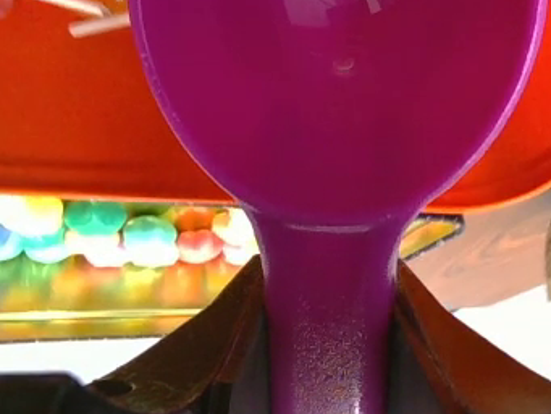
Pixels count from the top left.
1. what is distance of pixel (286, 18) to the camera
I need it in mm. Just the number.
97
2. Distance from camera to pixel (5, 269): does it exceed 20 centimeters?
Yes
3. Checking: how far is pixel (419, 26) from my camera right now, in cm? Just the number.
9.5
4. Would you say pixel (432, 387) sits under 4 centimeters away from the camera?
No
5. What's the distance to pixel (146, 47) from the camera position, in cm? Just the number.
9.7
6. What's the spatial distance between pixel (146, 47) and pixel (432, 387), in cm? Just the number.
6.3
